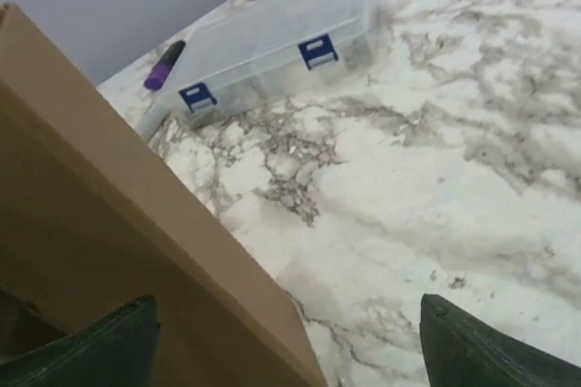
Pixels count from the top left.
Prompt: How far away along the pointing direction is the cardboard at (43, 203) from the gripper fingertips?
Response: 1.4 cm

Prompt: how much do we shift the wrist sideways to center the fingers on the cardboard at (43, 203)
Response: Left 6.8 cm

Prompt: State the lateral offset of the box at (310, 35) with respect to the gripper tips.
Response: Right 1.2 cm

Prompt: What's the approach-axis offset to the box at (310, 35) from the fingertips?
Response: 29.2 cm

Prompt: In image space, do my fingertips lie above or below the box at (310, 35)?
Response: Below

